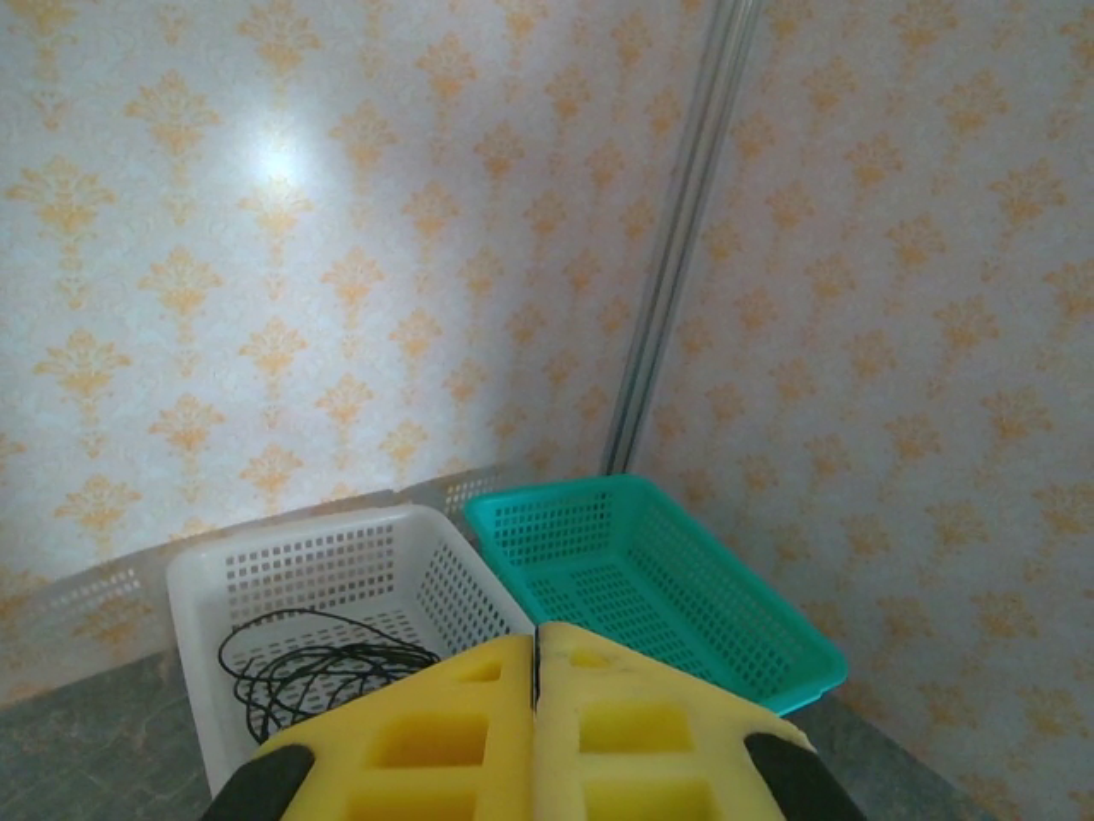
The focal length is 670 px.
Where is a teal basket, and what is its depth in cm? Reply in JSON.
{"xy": [602, 555], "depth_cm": 86.5}
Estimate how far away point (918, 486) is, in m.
0.684
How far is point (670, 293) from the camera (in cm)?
85.6
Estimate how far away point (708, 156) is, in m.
0.787
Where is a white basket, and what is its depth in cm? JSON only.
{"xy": [394, 568], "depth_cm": 71.8}
